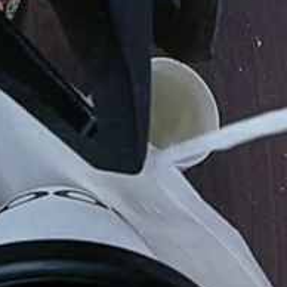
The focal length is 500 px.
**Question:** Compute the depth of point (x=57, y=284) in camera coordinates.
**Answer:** Estimated at 0.085 m.

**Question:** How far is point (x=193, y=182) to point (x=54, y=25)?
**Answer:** Just about 0.200 m.

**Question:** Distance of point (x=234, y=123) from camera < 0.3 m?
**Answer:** No

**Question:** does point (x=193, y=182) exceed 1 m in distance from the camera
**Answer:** No

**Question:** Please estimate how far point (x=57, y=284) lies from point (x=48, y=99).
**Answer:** approx 0.045 m

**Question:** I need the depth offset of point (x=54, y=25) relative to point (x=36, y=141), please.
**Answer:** by 0.262 m

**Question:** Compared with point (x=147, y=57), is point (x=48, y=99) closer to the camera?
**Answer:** No

